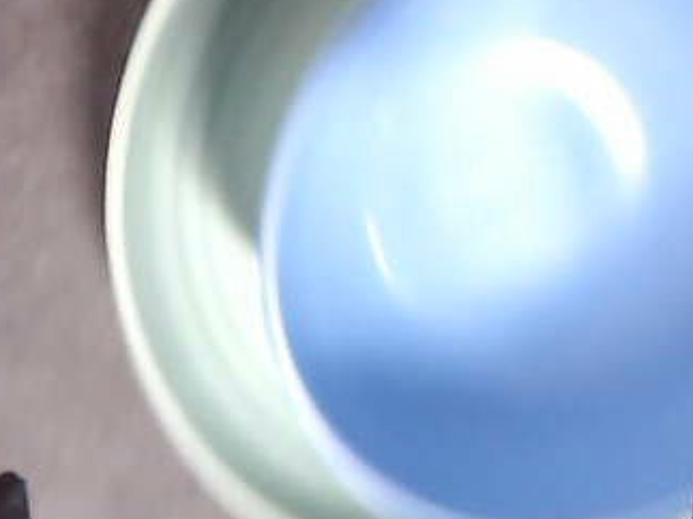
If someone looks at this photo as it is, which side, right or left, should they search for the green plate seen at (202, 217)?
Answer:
left
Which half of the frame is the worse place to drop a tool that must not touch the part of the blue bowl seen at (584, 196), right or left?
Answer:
right
